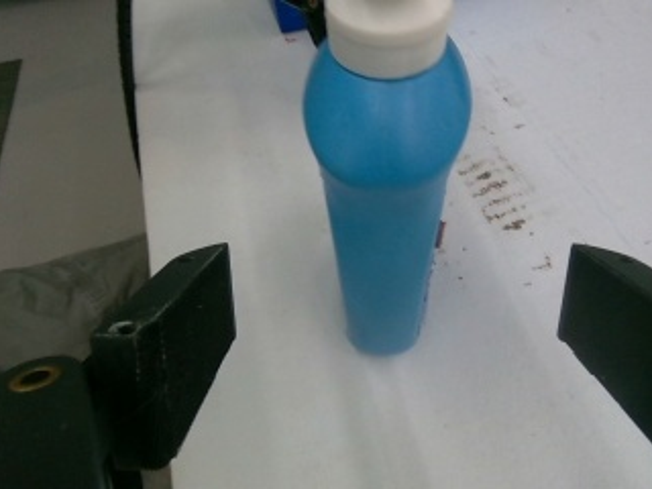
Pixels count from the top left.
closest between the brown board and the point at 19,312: Not found.
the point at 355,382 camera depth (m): 0.246
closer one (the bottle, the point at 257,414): bottle
